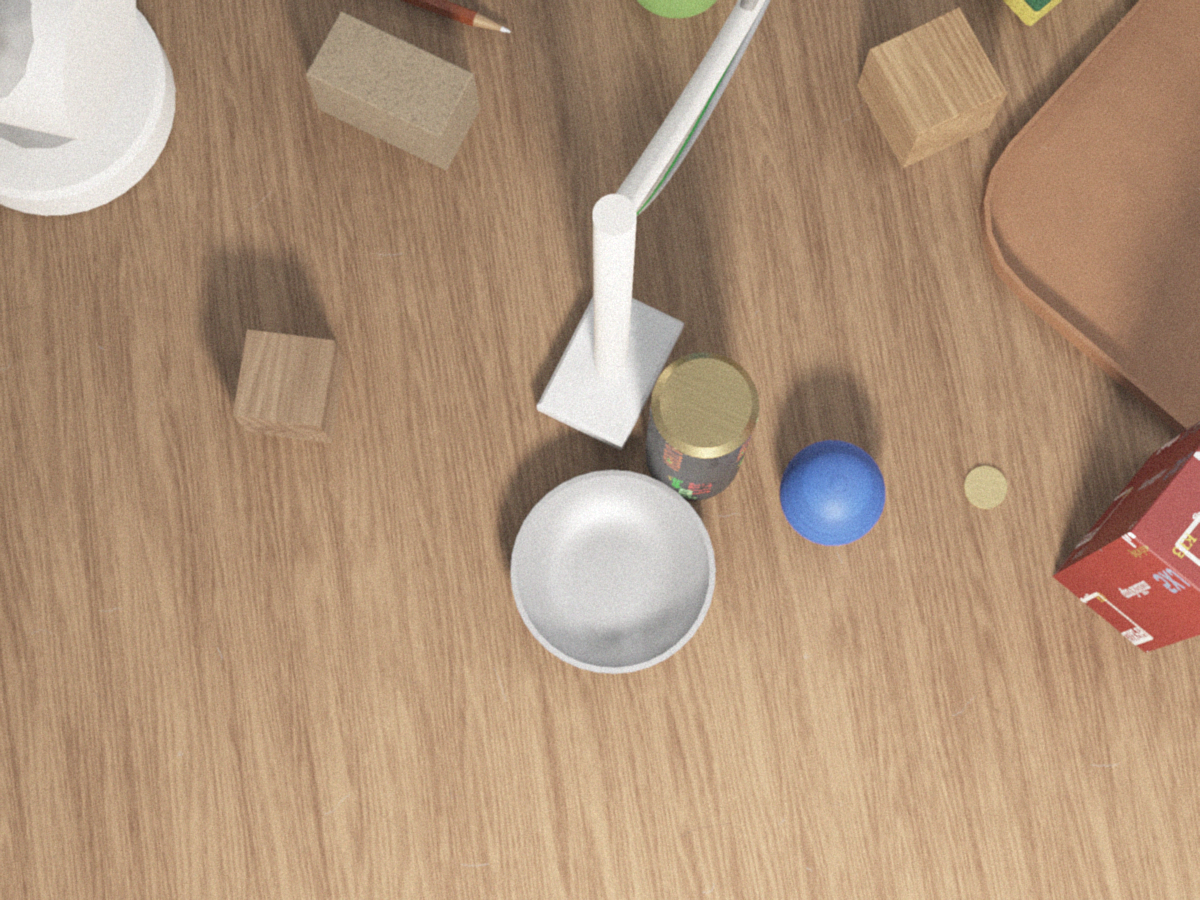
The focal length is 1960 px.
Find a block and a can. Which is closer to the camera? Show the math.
Block: at (931, 87), depth ≈ 107.0 cm
Can: at (700, 424), depth ≈ 95.4 cm
Depths: 95.4 < 107.0
Closer: can
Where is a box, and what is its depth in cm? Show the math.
Pixel: (394, 90)
Edge pixels: (317, 53), (469, 126)
Size in the image = √((469 − 317)² + (126 − 53)²) = 169 px
Physical size ≈ 9.3 cm
Distance = focal length × physical size ÷ size in the image = 1960 × 9.3 ÷ 169 = 107.9 cm
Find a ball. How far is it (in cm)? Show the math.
Pixel: (832, 492)
Edge pixels: (785, 469), (879, 516)
Size in the image = √((879 − 785)² + (516 − 469)²) = 105 px
Physical size ≈ 5.5 cm
Distance = focal length × physical size ÷ size in the image = 1960 × 5.5 ÷ 105 = 102.7 cm
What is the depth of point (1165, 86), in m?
1.126
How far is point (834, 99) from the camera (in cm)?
112.8
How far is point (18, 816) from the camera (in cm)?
105.0
